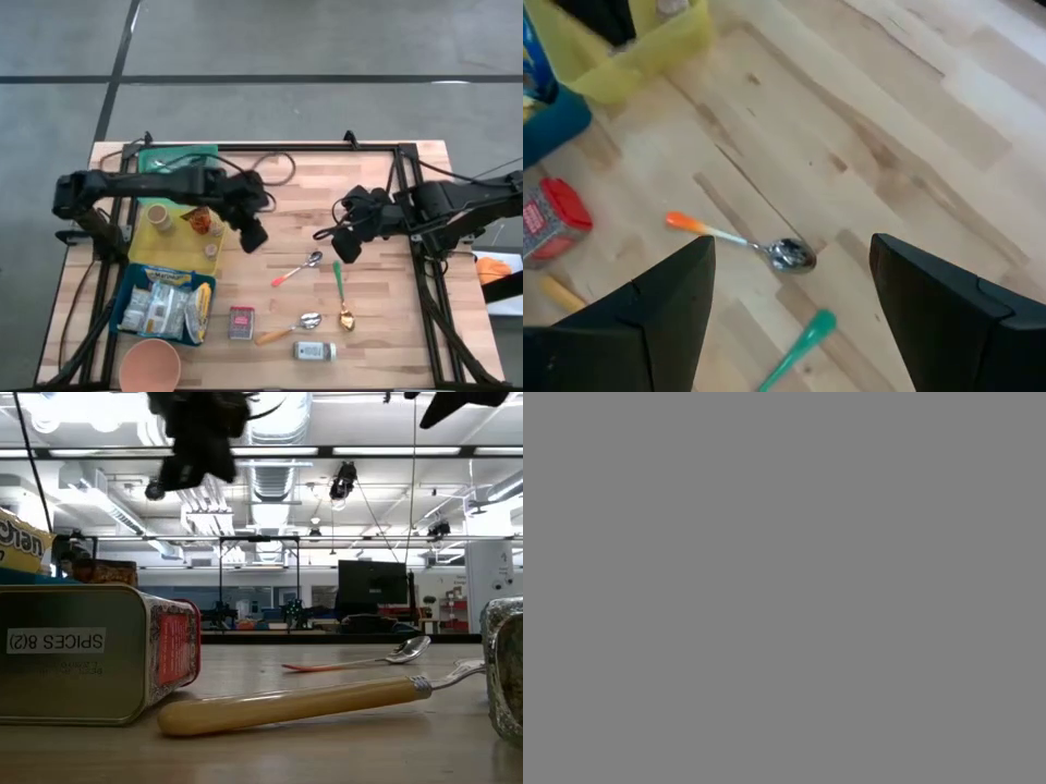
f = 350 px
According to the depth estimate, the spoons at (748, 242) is 0.368 m from the camera.
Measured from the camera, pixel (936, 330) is 0.081 m away.
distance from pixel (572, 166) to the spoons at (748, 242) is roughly 0.240 m
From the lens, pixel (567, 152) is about 0.421 m away.
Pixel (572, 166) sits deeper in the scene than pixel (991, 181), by 0.060 m.
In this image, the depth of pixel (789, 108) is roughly 0.399 m.
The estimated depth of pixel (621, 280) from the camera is 0.377 m.
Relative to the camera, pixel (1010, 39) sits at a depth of 0.384 m.
